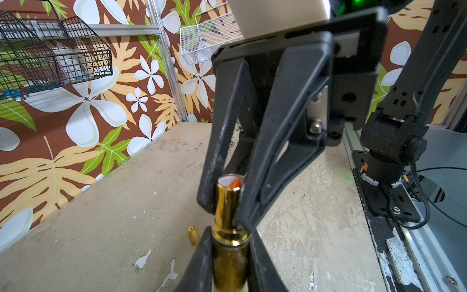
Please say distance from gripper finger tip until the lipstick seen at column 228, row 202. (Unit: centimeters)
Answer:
3.6
